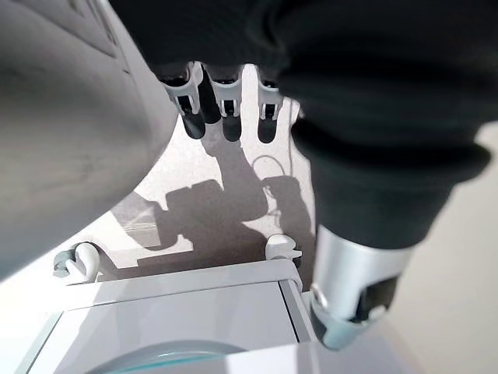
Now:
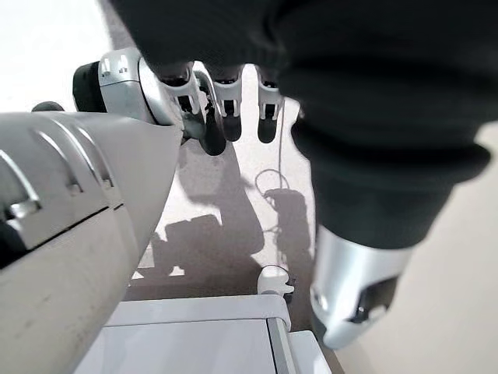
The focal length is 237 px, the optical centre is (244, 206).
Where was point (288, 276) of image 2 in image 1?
[295, 242]
